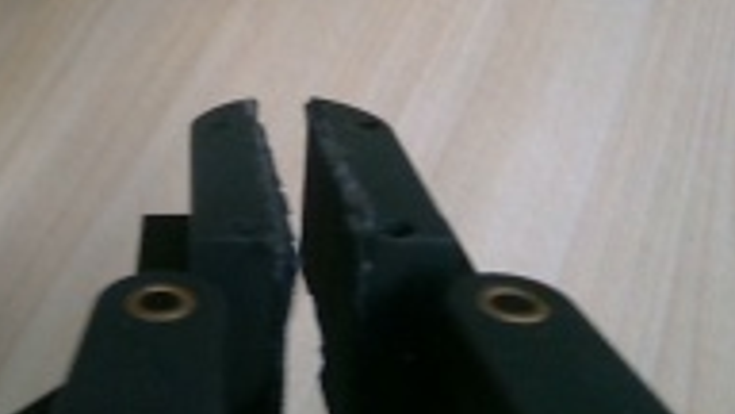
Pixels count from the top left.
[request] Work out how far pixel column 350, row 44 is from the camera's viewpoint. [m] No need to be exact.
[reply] 0.17 metres
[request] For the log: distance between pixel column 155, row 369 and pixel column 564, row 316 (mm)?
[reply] 34 millimetres
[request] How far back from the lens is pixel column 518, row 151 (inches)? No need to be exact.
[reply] 7 inches
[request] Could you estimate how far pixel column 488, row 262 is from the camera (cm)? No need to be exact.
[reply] 17 centimetres
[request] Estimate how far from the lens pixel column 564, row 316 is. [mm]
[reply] 74 millimetres
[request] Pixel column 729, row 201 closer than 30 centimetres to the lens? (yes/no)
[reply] yes
